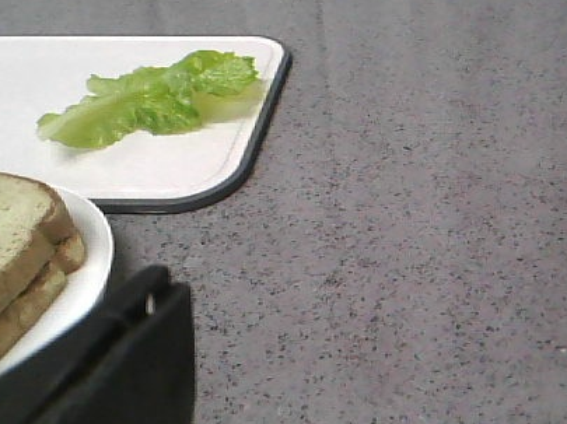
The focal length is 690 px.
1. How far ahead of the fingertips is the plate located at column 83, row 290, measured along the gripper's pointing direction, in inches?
Roughly 8.1 in.
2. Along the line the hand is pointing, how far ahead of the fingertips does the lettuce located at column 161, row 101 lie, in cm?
About 37.7 cm along the axis.
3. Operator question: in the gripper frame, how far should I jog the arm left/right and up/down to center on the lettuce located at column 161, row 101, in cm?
Move the gripper 16.2 cm left and 9.2 cm down.
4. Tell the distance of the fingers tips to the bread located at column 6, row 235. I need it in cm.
roughly 29.9 cm
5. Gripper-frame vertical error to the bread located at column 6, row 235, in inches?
In the gripper's frame, the vertical correction needed to align with the bread located at column 6, row 235 is 4.1 in down.
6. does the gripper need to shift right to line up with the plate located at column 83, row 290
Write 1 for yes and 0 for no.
0
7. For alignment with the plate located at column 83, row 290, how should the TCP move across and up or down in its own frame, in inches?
To center the plate located at column 83, row 290 on the tool axis, the gripper moves 6.1 in left and 5.4 in down.
